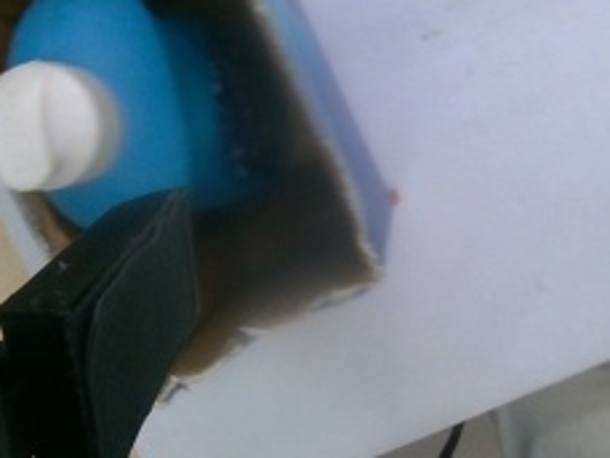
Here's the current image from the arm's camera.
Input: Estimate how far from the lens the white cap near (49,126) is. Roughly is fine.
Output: 15 cm
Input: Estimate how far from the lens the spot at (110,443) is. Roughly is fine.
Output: 8 cm
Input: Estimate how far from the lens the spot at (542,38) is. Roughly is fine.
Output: 31 cm
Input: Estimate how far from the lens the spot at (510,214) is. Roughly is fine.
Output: 33 cm
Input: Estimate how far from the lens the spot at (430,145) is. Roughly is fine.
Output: 33 cm
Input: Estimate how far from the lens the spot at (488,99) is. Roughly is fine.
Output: 32 cm
